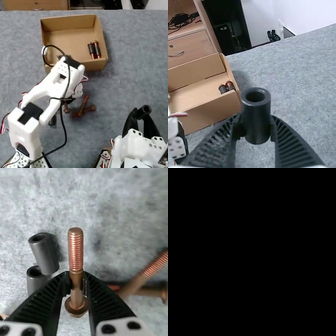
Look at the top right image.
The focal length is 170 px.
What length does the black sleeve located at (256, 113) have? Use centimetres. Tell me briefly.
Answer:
close to 4.2 centimeters
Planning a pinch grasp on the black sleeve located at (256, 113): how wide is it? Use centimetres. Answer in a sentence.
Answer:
That'd be about 2.0 centimeters.
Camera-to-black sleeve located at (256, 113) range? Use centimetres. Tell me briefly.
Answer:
11.3 centimeters from the camera.
